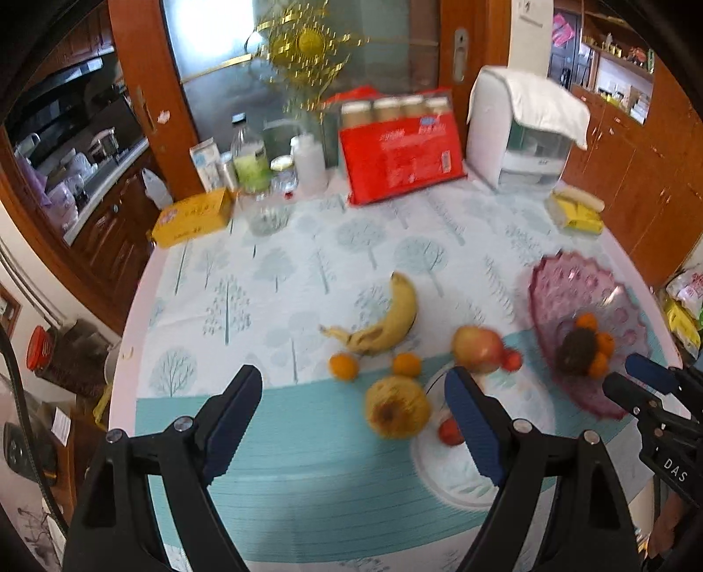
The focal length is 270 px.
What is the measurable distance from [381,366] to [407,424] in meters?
0.098

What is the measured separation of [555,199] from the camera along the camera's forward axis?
456 millimetres

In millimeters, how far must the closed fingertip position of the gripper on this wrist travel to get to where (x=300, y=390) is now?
215

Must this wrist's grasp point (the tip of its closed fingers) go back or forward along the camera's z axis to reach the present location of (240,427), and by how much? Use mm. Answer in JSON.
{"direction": "back", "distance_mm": 44}

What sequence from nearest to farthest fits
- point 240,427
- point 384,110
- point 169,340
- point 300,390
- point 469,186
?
point 240,427 < point 300,390 < point 169,340 < point 384,110 < point 469,186

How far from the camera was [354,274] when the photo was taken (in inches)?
16.54

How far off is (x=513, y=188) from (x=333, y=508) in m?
0.720

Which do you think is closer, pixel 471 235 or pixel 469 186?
pixel 471 235

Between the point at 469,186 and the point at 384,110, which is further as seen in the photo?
the point at 469,186

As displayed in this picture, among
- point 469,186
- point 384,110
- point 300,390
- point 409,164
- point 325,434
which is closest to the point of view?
point 325,434

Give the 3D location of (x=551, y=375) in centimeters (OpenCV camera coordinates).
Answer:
(28.8, 11.0, 29.6)

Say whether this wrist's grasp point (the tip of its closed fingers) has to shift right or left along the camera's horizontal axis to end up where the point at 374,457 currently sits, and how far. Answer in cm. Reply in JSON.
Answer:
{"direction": "right", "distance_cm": 2.8}

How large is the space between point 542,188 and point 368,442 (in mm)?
721

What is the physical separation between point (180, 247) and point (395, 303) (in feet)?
1.535

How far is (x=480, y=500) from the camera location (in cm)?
22.0

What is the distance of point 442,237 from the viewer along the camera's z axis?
45.7 cm

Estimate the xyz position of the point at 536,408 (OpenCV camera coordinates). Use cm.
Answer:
(24.8, 14.6, 27.5)

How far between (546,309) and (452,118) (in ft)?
1.436

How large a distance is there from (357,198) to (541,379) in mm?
444

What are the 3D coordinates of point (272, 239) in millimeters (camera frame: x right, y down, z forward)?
(-145, -110, 483)

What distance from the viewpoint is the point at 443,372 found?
32.1cm

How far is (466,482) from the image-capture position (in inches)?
9.34

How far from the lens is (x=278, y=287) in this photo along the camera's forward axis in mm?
415

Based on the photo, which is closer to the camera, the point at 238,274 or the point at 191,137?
the point at 238,274

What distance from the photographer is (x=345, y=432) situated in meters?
0.288

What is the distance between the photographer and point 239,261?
0.456 meters

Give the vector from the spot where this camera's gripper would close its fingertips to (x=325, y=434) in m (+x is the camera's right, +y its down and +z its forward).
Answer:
(-0.028, 0.124, 0.157)
